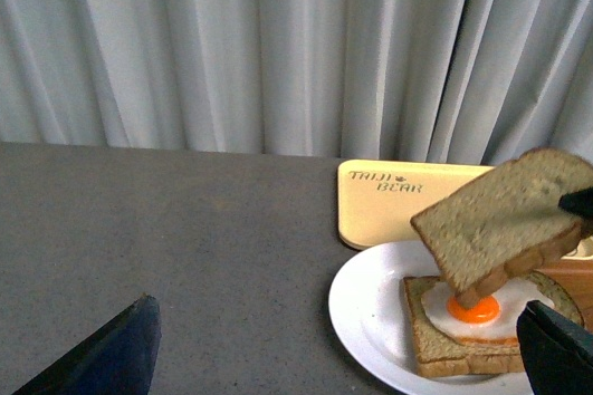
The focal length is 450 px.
To reach the plate at column 366, row 298, the hand has to go right.
To reach the egg slice at column 488, row 324, the hand has to go right.
Looking through the camera, the egg slice at column 488, row 324 is about 37.6 cm away.
In the end effector frame, the vertical misalignment between the approach axis and the egg slice at column 488, row 324 is 19.6 cm down.
In this image, the depth of the plate at column 366, row 298 is roughly 42.9 cm.
